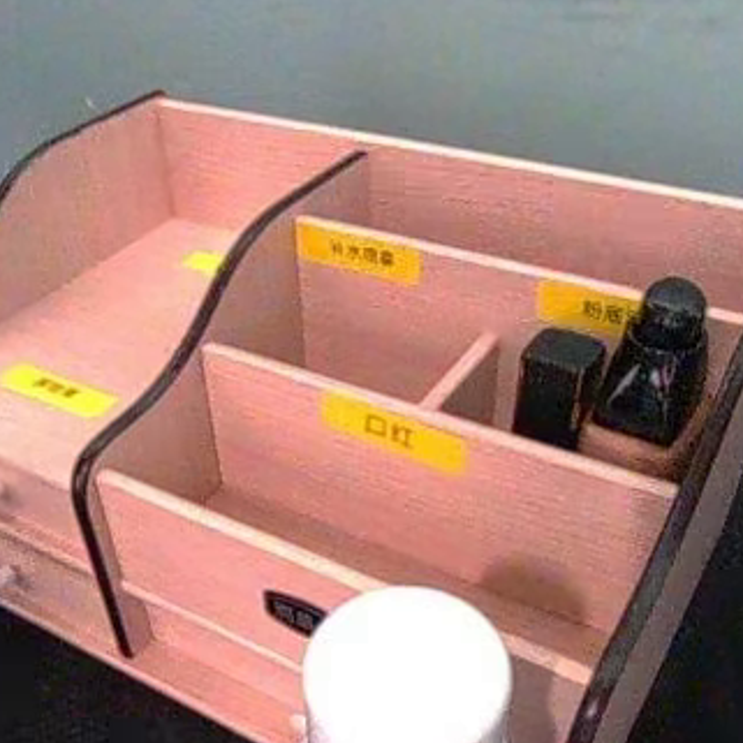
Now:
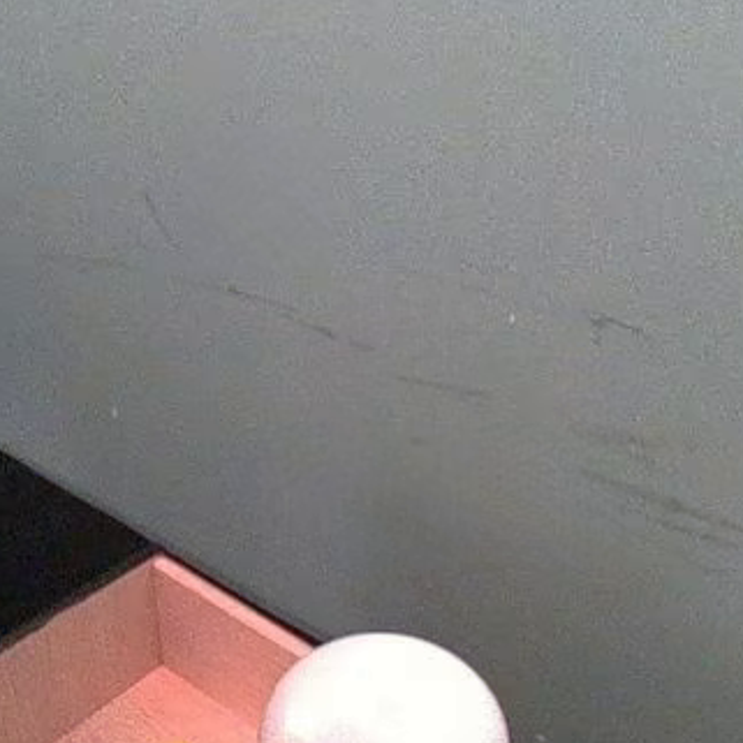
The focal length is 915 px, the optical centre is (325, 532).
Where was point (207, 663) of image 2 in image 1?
[212, 188]
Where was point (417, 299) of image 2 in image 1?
out of view
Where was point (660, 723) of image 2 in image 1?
hidden
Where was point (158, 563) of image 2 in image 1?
[160, 102]
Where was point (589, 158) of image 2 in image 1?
out of view
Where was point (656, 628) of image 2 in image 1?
[575, 131]
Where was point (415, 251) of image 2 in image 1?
out of view
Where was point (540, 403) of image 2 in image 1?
out of view
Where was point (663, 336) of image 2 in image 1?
out of view
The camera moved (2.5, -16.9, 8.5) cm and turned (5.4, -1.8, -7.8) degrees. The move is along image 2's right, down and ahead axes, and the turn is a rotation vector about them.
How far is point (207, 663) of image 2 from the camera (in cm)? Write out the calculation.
Match in image 1: (212, 188)
Lens distortion: small
With the camera's turn undone = (212, 188) rotated by (-5.4, 1.8, 7.8) degrees = (284, 274)
Shift in y = 274 - 663 = -389 px
Pixels from centre = 274 - 532 = -258 px
Depth = (focal length * move down - pixels from centre * move ahead) / shift = (915 * (-16.9) - (-258) * 8.5) / (-389) = (-15463.5 - (-2193)) / (-389) = -13270.5 / (-389) = 34.1 cm
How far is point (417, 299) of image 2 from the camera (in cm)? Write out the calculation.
Match in image 1: out of view, so can't triangulate
Depth ≈ 35.5 cm
